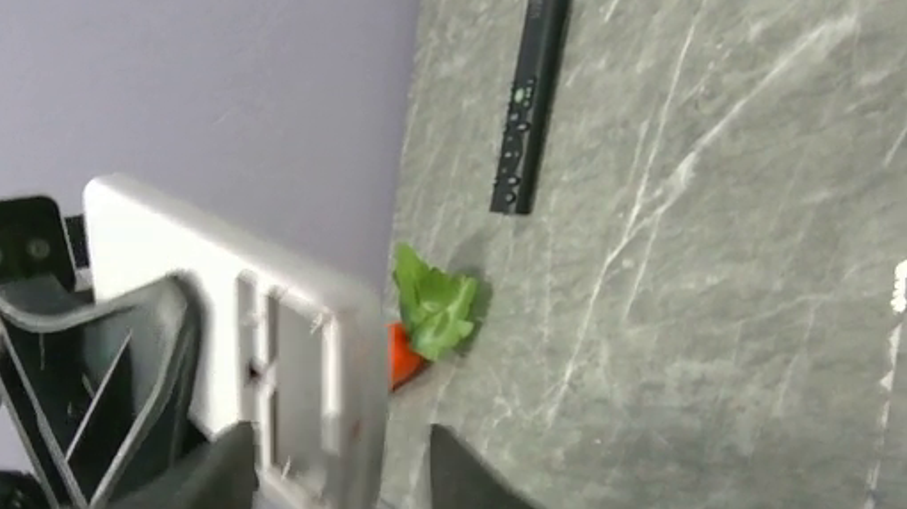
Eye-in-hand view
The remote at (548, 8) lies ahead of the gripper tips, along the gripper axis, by 39 cm.
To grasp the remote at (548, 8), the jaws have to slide right.
